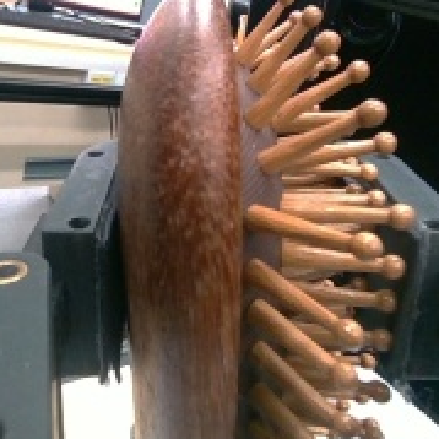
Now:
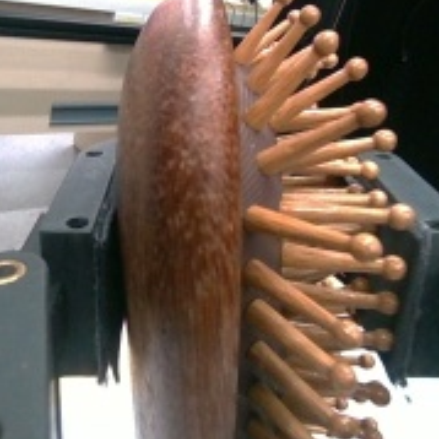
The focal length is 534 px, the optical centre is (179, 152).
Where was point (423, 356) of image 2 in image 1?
on the gripper
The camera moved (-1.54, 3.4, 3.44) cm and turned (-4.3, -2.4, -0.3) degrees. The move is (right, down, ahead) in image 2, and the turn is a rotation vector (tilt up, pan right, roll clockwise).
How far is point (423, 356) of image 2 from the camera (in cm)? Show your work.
Same point in image 1: it moves with the camera, so can't triangulate
Depth ~ 8.2 cm
